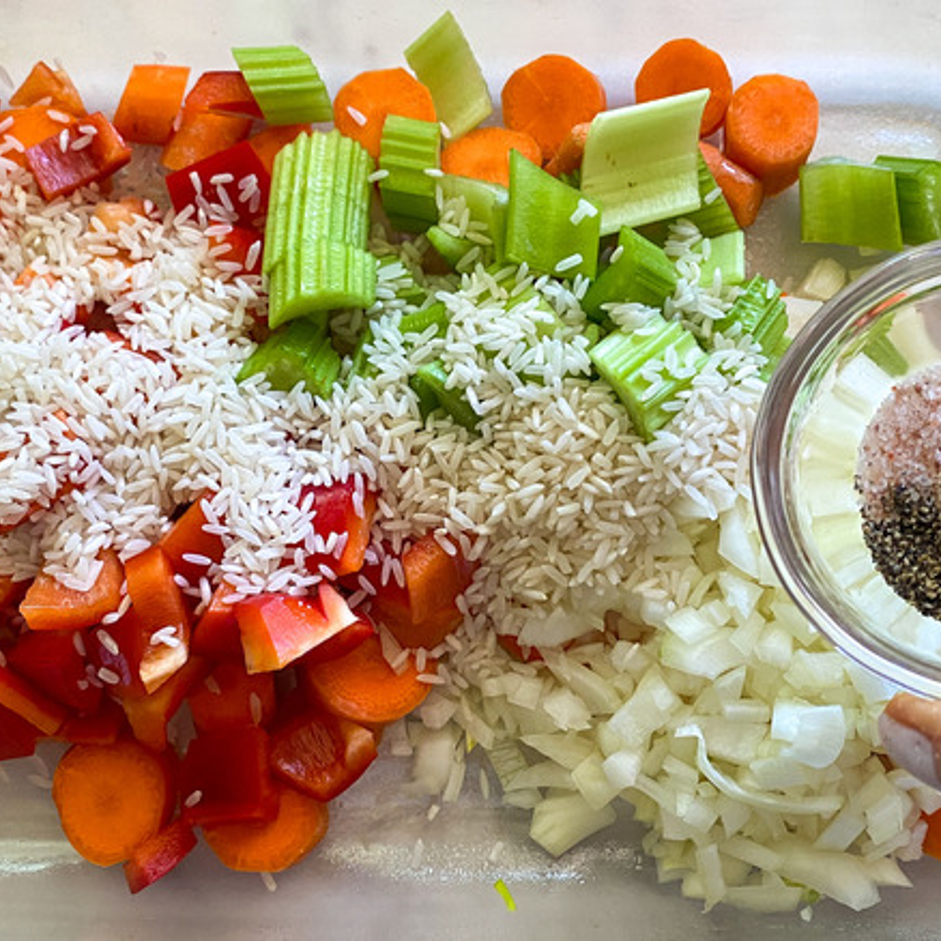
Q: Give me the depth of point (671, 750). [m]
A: About 0.35 metres
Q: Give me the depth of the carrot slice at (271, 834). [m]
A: About 0.36 metres
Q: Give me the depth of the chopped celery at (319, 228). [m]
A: About 0.34 metres
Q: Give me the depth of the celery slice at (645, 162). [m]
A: About 0.35 metres
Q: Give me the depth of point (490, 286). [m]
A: About 0.35 metres
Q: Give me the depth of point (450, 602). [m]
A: About 0.35 metres
